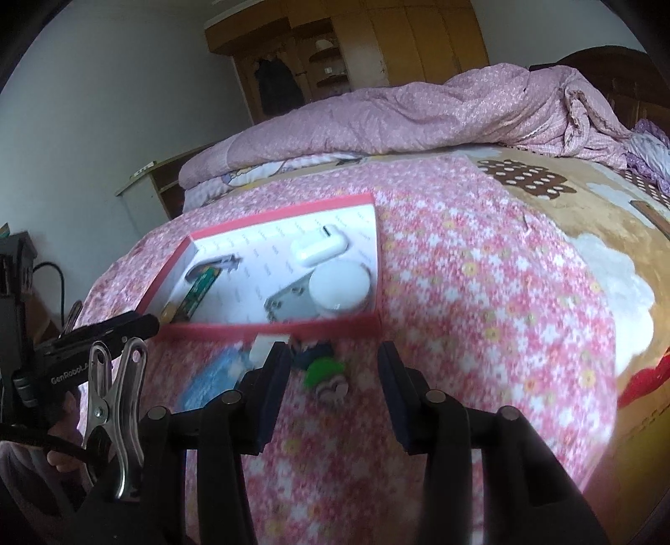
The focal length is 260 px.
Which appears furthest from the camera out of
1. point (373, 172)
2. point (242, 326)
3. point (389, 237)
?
point (373, 172)

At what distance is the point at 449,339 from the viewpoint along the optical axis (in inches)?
6.62

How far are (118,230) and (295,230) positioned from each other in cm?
165.9

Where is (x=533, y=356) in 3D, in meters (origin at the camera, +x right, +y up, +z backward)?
(0.137, -0.052, -0.134)

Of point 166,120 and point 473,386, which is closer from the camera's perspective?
point 473,386

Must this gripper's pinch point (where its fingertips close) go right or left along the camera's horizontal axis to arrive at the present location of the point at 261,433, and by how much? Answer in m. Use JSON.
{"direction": "left", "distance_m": 0.024}

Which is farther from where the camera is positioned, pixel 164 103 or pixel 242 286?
pixel 164 103

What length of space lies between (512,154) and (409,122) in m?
0.309

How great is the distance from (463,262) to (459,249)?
0.048 ft

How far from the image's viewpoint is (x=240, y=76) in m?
2.544

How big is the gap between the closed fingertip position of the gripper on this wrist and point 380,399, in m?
0.054

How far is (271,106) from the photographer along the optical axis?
2802 mm

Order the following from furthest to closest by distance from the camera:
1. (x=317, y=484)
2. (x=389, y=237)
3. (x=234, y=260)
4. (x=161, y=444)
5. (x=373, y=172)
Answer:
(x=373, y=172)
(x=234, y=260)
(x=389, y=237)
(x=317, y=484)
(x=161, y=444)

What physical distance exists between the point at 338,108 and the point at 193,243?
67.4cm

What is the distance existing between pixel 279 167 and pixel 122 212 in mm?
1325

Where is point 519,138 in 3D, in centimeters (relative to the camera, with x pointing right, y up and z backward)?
(54.0, 42.0, -52.6)

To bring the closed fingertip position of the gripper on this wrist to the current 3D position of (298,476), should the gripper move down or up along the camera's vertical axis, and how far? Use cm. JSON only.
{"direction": "down", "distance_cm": 8.5}

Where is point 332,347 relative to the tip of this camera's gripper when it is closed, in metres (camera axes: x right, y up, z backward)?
(-0.004, -0.013, -0.061)

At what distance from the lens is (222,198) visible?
80.0cm

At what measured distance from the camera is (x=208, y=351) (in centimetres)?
21.6

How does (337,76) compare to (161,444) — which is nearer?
(161,444)

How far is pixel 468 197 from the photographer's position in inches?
11.78

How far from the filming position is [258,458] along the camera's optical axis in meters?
0.139

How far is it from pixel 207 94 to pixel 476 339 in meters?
3.195

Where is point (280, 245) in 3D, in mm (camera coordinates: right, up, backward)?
(-67, 45, -307)

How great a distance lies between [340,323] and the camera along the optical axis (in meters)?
0.174

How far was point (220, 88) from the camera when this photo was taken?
7.315 ft
